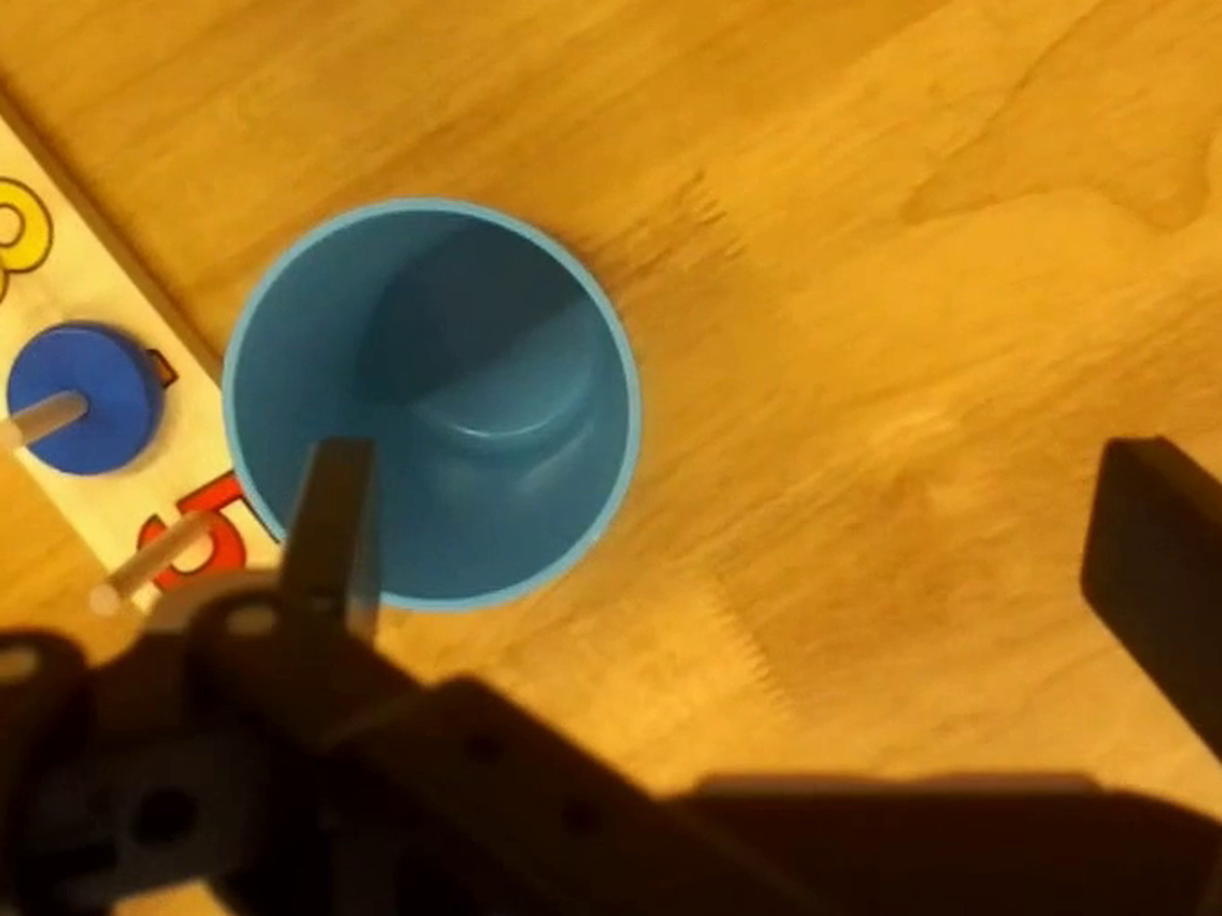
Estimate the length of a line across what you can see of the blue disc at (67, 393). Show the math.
True size ~ 3.9 cm
Endpoints: (10, 378), (160, 419)
Size in the image = sqrt((160 - 10)**2 + (419 - 378)**2) = 156 px
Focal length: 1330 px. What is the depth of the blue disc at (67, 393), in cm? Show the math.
Distance from the camera = focal length * true size / size in the image = 1330 * 3.9 / 156 = 33.2 cm
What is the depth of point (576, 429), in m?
0.319
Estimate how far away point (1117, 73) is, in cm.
29.4
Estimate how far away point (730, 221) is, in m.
0.312
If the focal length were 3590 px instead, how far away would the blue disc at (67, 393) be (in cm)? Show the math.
Distance from the camera = focal length * true size / size in the image = 3590 * 3.9 / 156 = 89.8 cm
